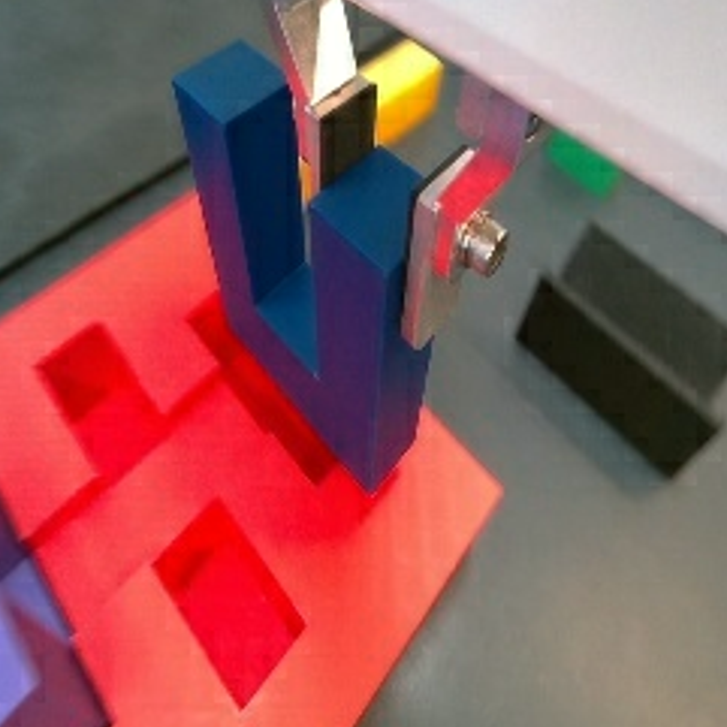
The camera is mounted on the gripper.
Point column 366, row 200 closer than point column 125, row 556? Yes
Looking at this photo, what's the depth of point column 70, row 25? (in inches) Just the number. 13.2
Report the depth value at point column 291, row 239. (in inches) Just the number. 7.9
Between point column 351, row 67 and point column 472, row 285, what's closest to the camera? point column 351, row 67
Estimate the distance between the camera and point column 221, row 622. (in inches) Just the number. 8.9
Give the 3D distance separating point column 291, row 239 and point column 366, row 200. (in inches) Just the number. 2.8
